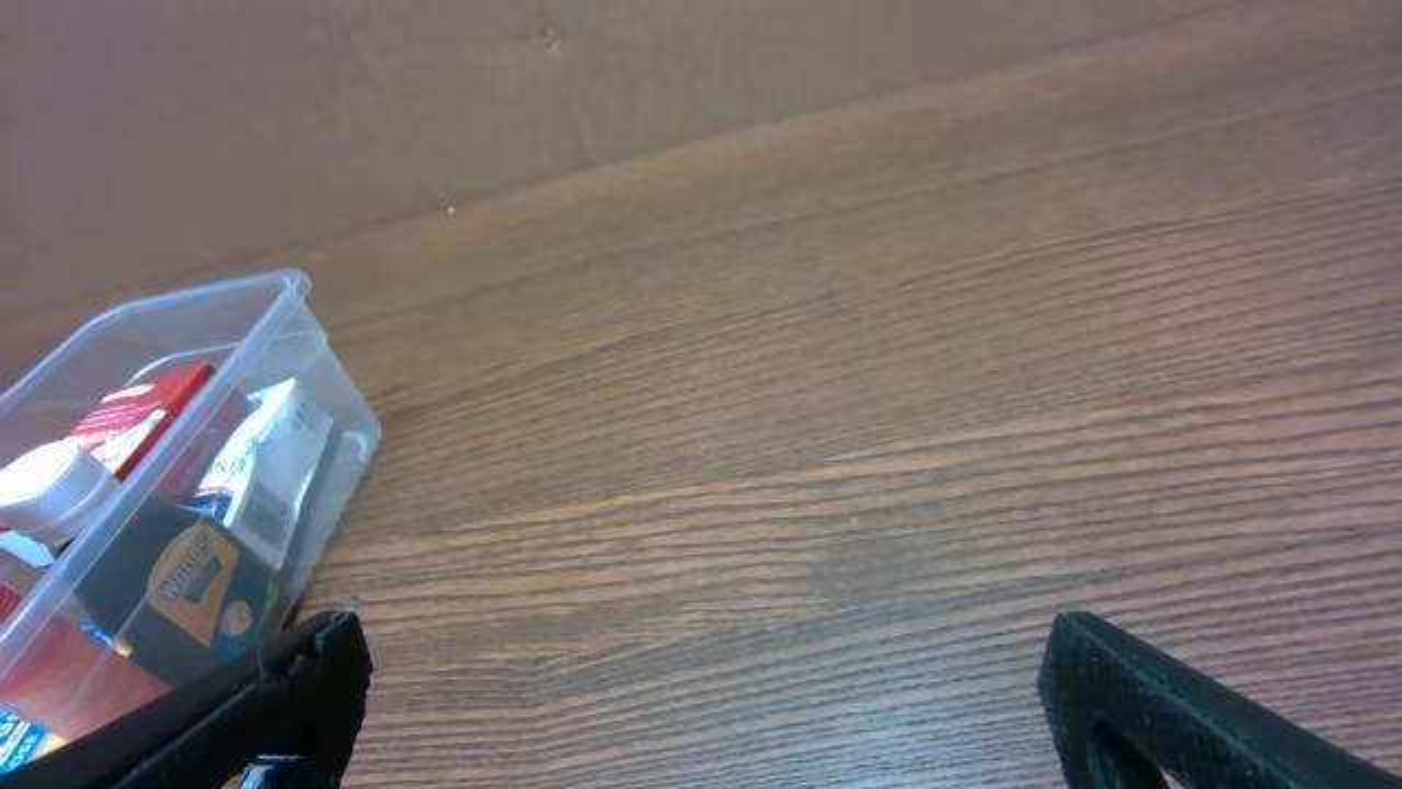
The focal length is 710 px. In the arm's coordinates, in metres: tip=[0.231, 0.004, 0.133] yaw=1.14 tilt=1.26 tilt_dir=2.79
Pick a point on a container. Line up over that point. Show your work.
Container: at (285, 307)
Going straight down, the gripper lands: below the image
Error right in the image ≈ -0.211 m
Error up in the image ≈ 0.218 m
Image right, in the arm's axes = (cos(yaw), sin(yaw)) = (cos(1.14), sin(1.14)) = (0.418, 0.909)
Image up, in the arm's axes = (-sin(yaw), cos(yaw)) = (-0.909, 0.418)
Move = error right × image right + error up × image up = -0.211 × (0.418, 0.909) + 0.218 × (-0.909, 0.418) = (-0.286, -0.101) m
Target = tip + move = (0.231, 0.004) + (-0.286, -0.101) = (-0.055, -0.097) m
Distance to move = √((-0.286)² + (-0.101)²) = 0.303 m
Lined up before the move (within 0.02 m)? 0.303 ≥ 0.02, so no
